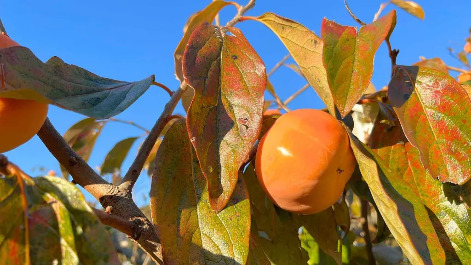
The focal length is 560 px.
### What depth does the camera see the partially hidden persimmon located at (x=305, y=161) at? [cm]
Looks like 39.5 cm.

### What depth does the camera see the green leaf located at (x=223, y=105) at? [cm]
37.0 cm or so.

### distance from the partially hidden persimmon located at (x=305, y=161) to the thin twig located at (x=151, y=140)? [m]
Just about 0.116 m.

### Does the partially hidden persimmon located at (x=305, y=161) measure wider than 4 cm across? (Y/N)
Y

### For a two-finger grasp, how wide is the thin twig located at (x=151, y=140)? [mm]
I'd put it at 7 mm.

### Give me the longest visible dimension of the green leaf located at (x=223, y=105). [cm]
That's around 11.7 cm.

